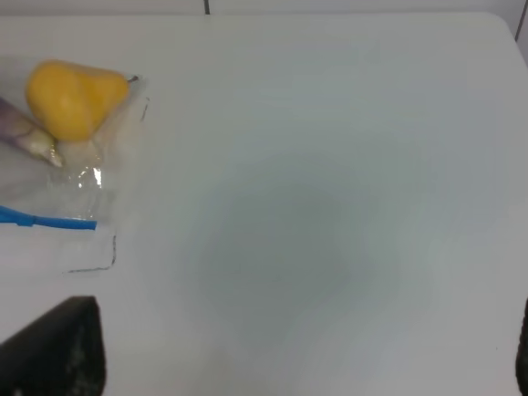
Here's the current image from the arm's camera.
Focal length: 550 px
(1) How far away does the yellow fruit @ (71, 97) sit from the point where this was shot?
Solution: 49.9 cm
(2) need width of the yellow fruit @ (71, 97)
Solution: 7.7 cm
